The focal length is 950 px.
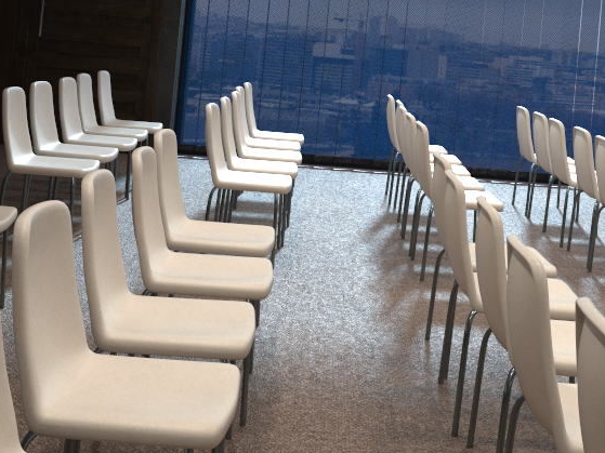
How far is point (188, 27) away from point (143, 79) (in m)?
0.70

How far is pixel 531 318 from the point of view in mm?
2372

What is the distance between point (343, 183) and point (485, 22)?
2343 millimetres

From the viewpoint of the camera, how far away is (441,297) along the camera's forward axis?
535 cm

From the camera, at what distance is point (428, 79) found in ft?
31.9

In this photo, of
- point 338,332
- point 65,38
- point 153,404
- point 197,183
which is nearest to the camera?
point 153,404

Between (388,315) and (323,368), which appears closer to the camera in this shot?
(323,368)

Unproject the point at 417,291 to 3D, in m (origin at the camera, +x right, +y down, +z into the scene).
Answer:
(0.64, 0.35, 5.45)

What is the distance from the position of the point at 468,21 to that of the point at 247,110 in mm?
2925

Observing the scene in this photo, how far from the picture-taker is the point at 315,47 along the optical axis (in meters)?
9.71

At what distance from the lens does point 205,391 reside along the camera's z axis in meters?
2.57

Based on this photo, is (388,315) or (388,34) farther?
(388,34)

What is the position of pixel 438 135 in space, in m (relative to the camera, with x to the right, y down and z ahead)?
(1.41, -0.93, 9.85)

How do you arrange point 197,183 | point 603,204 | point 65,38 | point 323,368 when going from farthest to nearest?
point 65,38, point 197,183, point 603,204, point 323,368

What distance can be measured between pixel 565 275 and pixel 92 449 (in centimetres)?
361

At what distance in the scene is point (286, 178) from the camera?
5.96 metres

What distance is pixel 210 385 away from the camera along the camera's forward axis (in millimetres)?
2608

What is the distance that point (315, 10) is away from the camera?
31.6 ft

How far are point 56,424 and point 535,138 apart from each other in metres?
5.85

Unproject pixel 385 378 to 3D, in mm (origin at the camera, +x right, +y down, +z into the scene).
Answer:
(347, 608, 4093)

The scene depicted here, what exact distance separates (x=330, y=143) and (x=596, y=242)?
11.5 feet

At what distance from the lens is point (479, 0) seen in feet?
31.4
